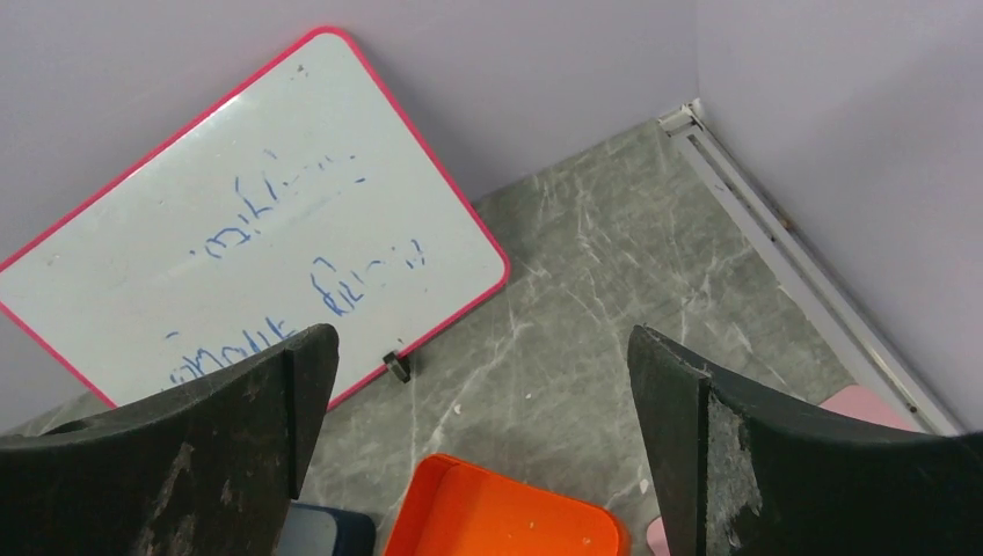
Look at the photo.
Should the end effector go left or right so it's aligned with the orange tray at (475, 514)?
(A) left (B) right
A
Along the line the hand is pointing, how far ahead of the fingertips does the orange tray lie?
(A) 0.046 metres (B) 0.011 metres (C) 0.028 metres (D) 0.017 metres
A
